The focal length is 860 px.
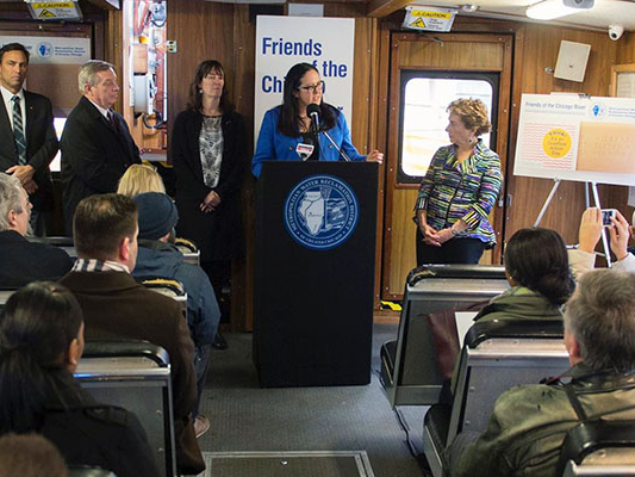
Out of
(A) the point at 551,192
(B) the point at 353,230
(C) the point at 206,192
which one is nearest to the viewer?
(B) the point at 353,230

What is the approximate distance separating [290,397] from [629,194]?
3.49m

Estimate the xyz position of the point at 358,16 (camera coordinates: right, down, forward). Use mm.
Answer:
(293, -1605, 6205)

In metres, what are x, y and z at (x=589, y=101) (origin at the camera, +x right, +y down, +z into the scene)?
(2.07, -1.04, 6.53)

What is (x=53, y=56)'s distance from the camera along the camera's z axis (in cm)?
641

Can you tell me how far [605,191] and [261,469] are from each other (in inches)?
172

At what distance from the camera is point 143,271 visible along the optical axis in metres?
3.59

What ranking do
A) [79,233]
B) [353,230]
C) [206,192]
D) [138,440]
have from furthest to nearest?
[206,192] > [353,230] > [79,233] > [138,440]

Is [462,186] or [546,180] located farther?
[546,180]

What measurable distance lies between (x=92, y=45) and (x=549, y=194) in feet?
12.1

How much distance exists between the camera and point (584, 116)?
655 cm

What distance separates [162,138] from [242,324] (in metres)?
6.35

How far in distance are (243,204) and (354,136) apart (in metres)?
0.96

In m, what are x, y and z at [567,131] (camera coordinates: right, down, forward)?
(1.92, -0.82, 6.60)

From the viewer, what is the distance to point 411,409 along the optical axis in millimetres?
4786

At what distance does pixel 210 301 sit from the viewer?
12.2ft

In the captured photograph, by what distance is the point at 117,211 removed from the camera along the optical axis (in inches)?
114

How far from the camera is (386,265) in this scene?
6926 mm

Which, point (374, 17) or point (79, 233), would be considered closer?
point (79, 233)

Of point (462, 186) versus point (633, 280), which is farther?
point (462, 186)

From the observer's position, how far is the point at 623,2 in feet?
18.6

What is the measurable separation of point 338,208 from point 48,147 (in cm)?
236

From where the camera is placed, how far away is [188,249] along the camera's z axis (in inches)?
171
